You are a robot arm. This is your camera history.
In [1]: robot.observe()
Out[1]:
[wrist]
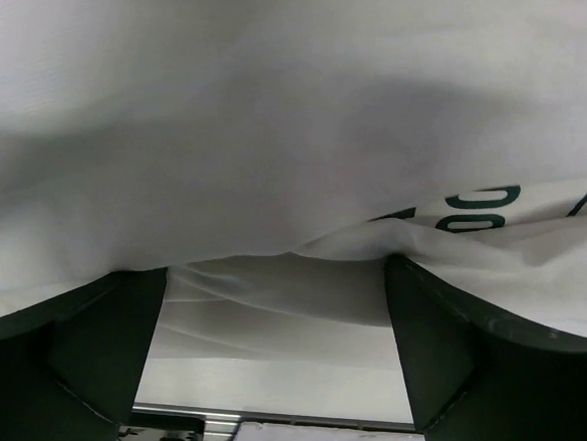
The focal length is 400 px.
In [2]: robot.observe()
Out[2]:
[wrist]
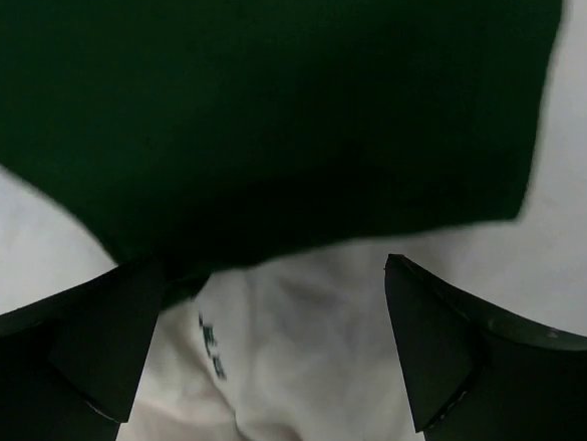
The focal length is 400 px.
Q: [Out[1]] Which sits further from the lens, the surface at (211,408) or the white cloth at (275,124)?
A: the surface at (211,408)
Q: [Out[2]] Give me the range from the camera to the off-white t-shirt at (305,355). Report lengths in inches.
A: 7.9 inches
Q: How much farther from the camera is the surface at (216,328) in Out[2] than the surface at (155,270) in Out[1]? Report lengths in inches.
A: 2.2 inches
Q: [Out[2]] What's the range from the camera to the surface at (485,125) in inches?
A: 5.7 inches
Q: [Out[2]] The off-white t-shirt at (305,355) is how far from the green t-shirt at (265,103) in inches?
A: 5.0 inches
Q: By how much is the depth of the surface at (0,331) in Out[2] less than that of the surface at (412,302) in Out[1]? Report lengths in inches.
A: 1.6 inches
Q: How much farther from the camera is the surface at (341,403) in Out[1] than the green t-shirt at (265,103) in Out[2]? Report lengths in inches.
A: 4.8 inches
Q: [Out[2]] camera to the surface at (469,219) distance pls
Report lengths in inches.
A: 6.3 inches
